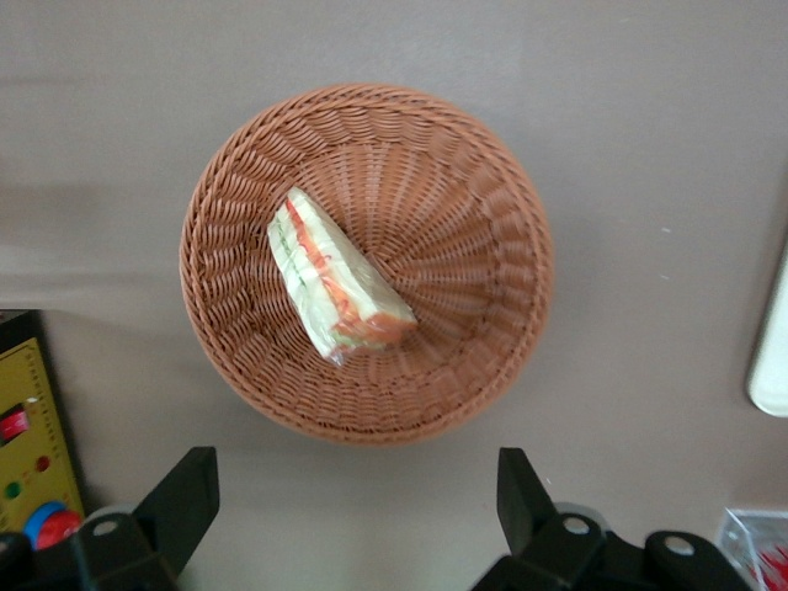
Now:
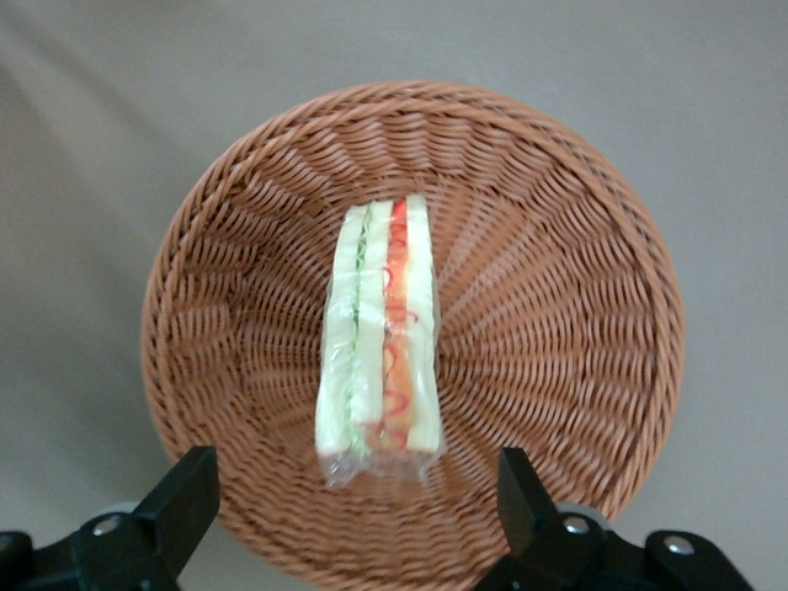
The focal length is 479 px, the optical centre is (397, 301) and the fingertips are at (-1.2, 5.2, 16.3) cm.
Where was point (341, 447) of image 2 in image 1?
[332, 347]
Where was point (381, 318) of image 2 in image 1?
[314, 271]
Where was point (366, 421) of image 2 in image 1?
[332, 325]
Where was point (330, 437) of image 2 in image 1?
[323, 346]
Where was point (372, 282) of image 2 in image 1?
[298, 256]
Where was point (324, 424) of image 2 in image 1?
[316, 341]
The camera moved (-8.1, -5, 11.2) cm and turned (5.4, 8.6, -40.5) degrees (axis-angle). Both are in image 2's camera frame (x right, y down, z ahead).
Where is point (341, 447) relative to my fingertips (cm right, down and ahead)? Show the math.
Match in image 1: (332, 347)
Lens distortion: small
With the camera's turn undone = (332, 347) rotated by (-5.4, -8.6, 40.5) degrees = (231, 311)
Parallax in y = 311 − 447 = -136 px
Pixels from centre = 311 − 301 = 10 px
Depth = (focal length × move down − pixels from centre × move ahead) / parallax = (479 × (-5) − 10 × 11.2) / (-136) = (-2395 − 112) / (-136) = -2507 / (-136) = 18.4 cm
Right of the camera = (x − centre x) × depth / focal length = (341 − 397) × 18.4 / 479 = -2.2 cm
Down from the camera = (y − centre y) × depth / focal length = (447 − 301) × 18.4 / 479 = 5.6 cm
From the fingertips = (right, down, depth) − fingertips = (-2.2, 5.6, 18.4) − (-1.2, 5.2, 16.3) = (-1.0, 0.4, 2.1) cm
Between the fingers? no
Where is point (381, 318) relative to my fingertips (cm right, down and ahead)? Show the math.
Match in image 1: (314, 271)
Lens distortion: small
With the camera's turn undone = (314, 271) rotated by (-5.4, -8.6, 40.5) degrees = (270, 240)
Parallax in x = 270 − 381 = -111 px
Pixels from centre = 270 − 397 = -127 px
Depth = (focal length × move right − pixels from centre × move ahead) / parallax = (479 × (-8.1) − (-127) × 11.2) / (-111) = (-3879.9 − (-1422.4)) / (-111) = -2457.5 / (-111) = 22.1 cm
Right of the camera = (x − centre x) × depth / focal length = (381 − 397) × 22.1 / 479 = -0.7 cm
Down from the camera = (y − centre y) × depth / focal length = (318 − 301) × 22.1 / 479 = 0.8 cm
From the fingertips = (right, down, depth) − fingertips = (-0.7, 0.8, 22.1) − (-1.2, 5.2, 16.3) = (0.5, -4.4, 5.8) cm
Between the fingers? no
